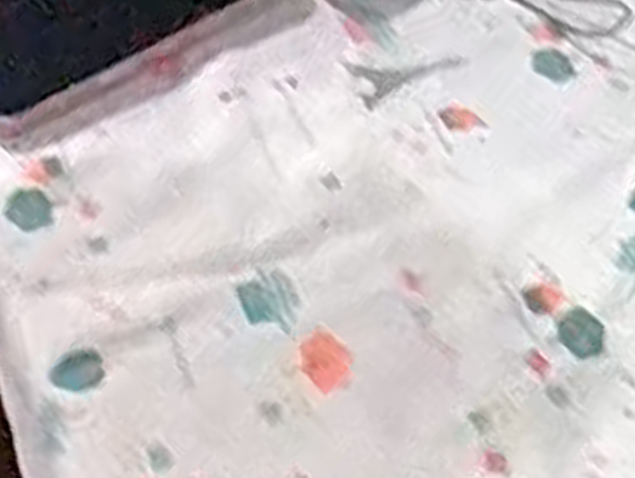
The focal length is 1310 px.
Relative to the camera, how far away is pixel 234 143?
1.696 feet

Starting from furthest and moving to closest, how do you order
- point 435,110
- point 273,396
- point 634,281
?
point 435,110, point 634,281, point 273,396

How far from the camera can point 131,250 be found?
47.6 centimetres

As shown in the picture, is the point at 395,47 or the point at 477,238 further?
the point at 395,47

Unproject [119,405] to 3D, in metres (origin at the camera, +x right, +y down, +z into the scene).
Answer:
(-0.065, 0.055, 0.432)

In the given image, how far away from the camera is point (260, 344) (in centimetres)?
45.4

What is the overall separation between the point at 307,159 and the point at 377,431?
0.411ft

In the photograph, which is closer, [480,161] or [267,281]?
[267,281]

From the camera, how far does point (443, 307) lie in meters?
0.471

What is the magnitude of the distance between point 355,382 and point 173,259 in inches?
3.21

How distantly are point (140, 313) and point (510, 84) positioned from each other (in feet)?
0.636

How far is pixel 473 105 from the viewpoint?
0.540m

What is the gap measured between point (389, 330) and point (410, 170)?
3.13 inches

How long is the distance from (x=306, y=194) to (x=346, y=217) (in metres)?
0.019

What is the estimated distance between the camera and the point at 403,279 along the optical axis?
477 mm

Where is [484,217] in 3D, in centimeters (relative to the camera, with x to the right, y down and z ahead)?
(6.3, -0.8, 50.1)

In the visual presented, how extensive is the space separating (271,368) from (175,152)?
10.7 cm

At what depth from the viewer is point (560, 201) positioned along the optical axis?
20.03 inches

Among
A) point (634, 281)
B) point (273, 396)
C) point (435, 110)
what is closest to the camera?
point (273, 396)

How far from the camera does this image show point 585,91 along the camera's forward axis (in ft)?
1.811

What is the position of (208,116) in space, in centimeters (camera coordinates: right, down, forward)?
(-4.4, -5.0, 52.6)

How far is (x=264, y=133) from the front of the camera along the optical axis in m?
0.522
